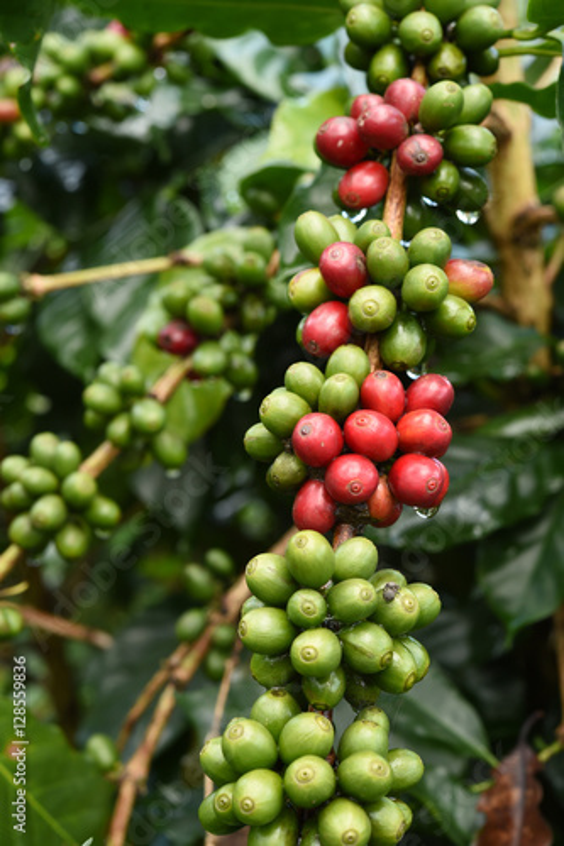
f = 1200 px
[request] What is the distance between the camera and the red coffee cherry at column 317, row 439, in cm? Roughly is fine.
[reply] around 31 centimeters
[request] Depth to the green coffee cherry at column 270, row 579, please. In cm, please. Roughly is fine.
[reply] around 31 centimeters
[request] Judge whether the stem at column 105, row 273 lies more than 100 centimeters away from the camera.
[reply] no
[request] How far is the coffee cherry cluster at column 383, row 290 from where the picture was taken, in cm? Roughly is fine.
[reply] around 32 centimeters
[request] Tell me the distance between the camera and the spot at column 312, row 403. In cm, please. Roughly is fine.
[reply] around 33 centimeters
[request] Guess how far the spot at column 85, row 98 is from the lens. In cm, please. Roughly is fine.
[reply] around 56 centimeters
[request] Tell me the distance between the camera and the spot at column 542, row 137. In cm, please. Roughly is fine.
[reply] around 62 centimeters
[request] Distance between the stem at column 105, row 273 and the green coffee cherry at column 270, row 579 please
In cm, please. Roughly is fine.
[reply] around 21 centimeters
